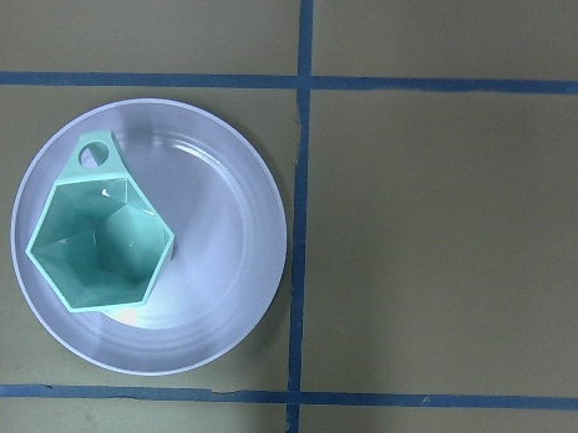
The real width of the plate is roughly 20.5 centimeters.
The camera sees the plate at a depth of 44.2 centimeters.
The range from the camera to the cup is 44.2 centimeters.
